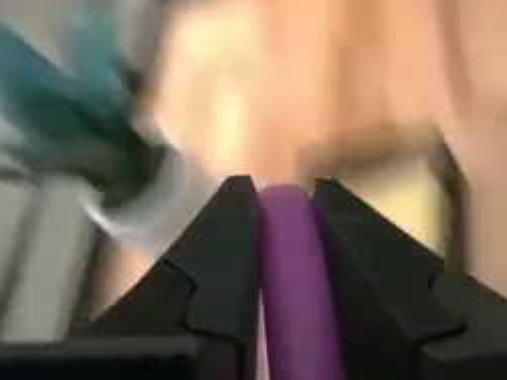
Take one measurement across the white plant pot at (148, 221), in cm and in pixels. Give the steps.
Physical span ≈ 8.3 cm
Edges: (112, 235), (183, 152)
Span in pixels = sqrt((183 - 112)^2 + (235 - 152)^2) = 109 px
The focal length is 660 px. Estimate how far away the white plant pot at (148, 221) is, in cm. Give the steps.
Depth = focal length * physical span / span in pixels = 660 * 8.3 / 109 = 50.3 cm
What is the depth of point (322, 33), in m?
0.623
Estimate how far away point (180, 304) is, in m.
0.065
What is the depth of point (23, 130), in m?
0.445
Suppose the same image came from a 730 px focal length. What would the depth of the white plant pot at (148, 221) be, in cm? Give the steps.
Depth = focal length * physical span / span in pixels = 730 * 8.3 / 109 = 55.6 cm
